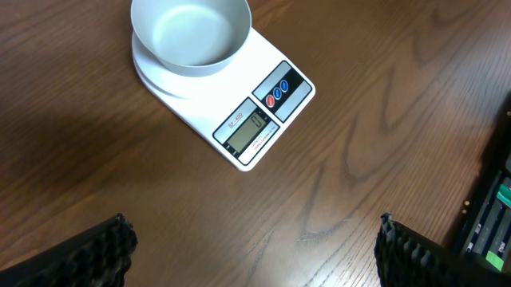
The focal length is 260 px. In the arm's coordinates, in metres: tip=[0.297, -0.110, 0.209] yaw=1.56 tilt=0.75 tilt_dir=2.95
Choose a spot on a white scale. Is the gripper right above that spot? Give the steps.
White scale: at (240, 104)
Where the gripper would land: (225, 222)
Error right in the image ~ 0.011 m
Error up in the image ~ 0.137 m
Image right, in the arm's axes = (cos(yaw), sin(yaw)) = (cos(1.56), sin(1.56)) = (0.011, 1.000)
Image up, in the arm's axes = (-sin(yaw), cos(yaw)) = (-1.000, 0.011)
Move = error right * image right + error up * image up = 0.011 * (0.011, 1.000) + 0.137 * (-1.000, 0.011) = (-0.137, 0.013) m
Target = tip + move = (0.297, -0.110) + (-0.137, 0.013) = (0.160, -0.097) m
Length of the move = sqrt((-0.137)**2 + 0.013**2) = 0.138 m
Lined up (within 0.02 m)? 0.138 >= 0.02, so no
